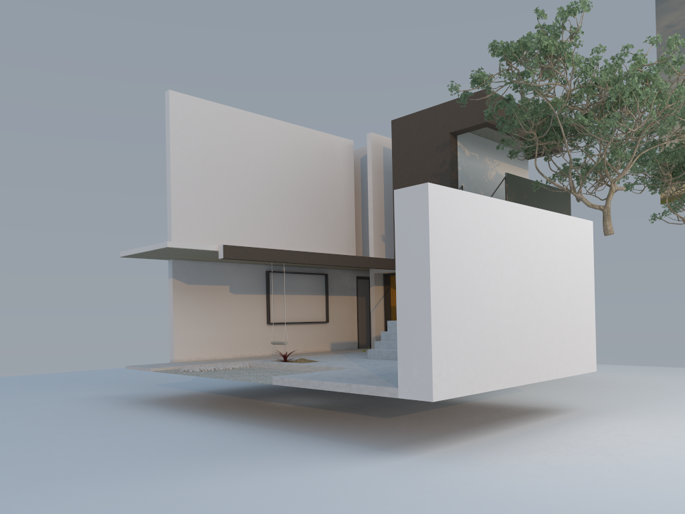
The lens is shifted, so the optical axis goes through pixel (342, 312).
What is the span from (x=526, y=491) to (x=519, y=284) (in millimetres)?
3205

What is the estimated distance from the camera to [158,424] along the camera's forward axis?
29.5 feet

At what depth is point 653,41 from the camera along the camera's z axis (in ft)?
32.8

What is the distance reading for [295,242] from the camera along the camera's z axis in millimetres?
14910

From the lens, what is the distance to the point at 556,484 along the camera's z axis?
5384mm

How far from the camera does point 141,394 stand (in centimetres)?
1277

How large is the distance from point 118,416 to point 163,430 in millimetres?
1795

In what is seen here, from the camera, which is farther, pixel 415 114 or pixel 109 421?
pixel 415 114

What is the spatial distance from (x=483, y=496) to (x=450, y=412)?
449 centimetres

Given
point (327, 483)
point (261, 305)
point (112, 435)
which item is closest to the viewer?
point (327, 483)

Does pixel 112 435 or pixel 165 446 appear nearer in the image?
pixel 165 446

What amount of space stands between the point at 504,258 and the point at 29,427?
7.39 metres

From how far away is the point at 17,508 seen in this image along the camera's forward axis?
501 cm

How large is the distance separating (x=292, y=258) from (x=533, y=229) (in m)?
5.66

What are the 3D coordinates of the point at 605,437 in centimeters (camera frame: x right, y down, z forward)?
(328, 156, 739)

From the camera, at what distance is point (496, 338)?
725 centimetres

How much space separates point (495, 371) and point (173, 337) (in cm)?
762

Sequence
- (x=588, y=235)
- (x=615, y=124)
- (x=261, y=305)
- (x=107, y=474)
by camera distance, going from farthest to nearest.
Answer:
1. (x=261, y=305)
2. (x=615, y=124)
3. (x=588, y=235)
4. (x=107, y=474)

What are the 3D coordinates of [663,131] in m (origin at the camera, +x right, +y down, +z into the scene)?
(6.36, -3.59, 11.71)

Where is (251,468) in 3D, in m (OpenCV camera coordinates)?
(-0.95, 1.64, 6.19)

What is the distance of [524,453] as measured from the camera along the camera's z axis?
6.63 metres

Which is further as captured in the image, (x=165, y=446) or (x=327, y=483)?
(x=165, y=446)

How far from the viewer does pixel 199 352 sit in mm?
12939
